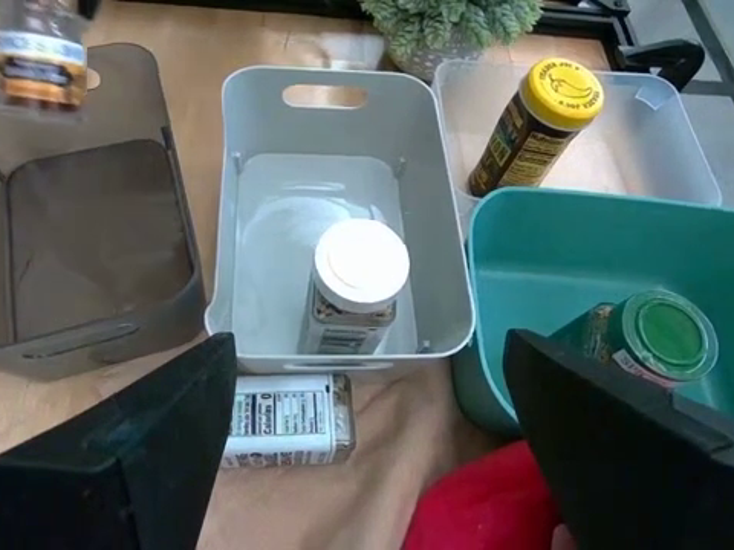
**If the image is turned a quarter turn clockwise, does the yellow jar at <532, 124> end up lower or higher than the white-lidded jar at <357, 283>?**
lower

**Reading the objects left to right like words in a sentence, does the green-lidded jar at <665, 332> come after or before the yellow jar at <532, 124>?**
after

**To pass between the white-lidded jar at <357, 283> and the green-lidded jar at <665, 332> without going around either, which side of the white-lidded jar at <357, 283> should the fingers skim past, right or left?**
right

